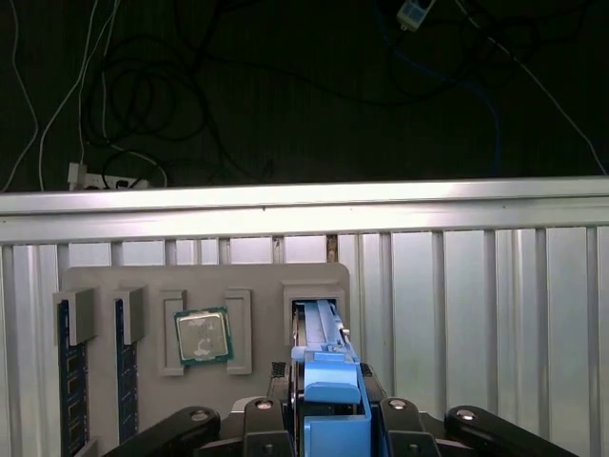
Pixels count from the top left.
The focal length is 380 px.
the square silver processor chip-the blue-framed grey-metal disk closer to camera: The blue-framed grey-metal disk
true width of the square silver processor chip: 3.6 centimeters
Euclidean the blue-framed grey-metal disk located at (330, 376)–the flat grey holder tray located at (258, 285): 15.4 centimeters
